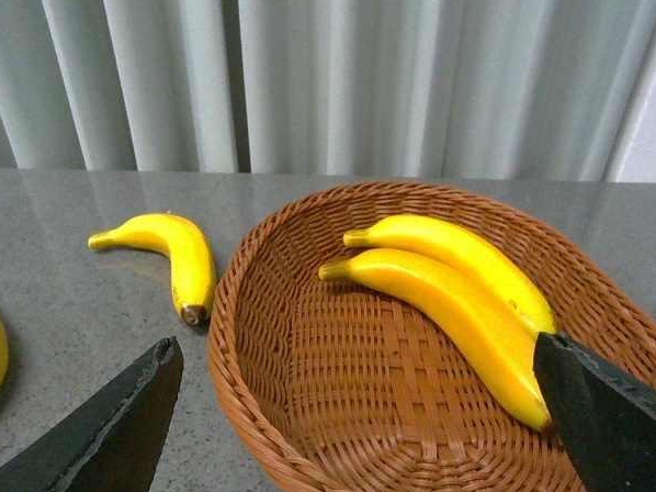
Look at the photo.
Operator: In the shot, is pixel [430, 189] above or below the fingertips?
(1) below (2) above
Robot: (2)
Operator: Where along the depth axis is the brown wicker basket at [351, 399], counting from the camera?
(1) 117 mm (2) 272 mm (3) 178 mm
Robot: (2)
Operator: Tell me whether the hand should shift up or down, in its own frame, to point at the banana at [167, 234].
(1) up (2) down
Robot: (2)
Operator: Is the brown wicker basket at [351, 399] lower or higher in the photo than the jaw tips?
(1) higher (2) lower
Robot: (2)
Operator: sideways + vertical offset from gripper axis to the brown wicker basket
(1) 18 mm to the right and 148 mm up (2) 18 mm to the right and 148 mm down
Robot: (2)
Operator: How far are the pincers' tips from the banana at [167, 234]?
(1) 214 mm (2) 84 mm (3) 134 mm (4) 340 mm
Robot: (4)
